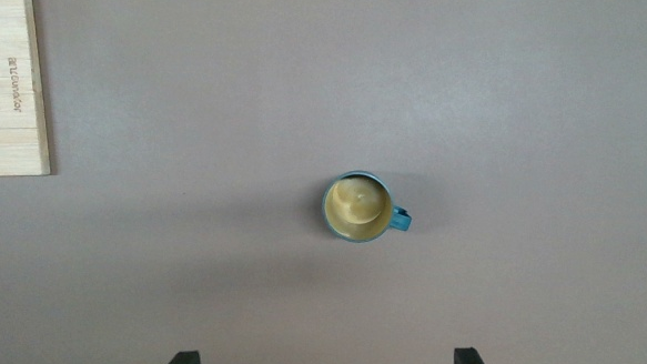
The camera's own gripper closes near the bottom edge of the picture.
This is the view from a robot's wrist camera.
Prompt: How far ahead of your fingertips is the handle, counting only the way the gripper faces?
[A] 40 centimeters [B] 19 centimeters
Response: A

Prompt: How far ahead of your fingertips is the cup, counting only the way the gripper faces?
[A] 28 centimeters [B] 43 centimeters [C] 12 centimeters [D] 18 centimeters
Response: B

Prompt: How far do the fingertips need to slide left or right to match up with the cup? No need to be exact.
Response: right by 2 centimeters

Prompt: The handle right of the gripper?
[A] Yes [B] No
Response: A

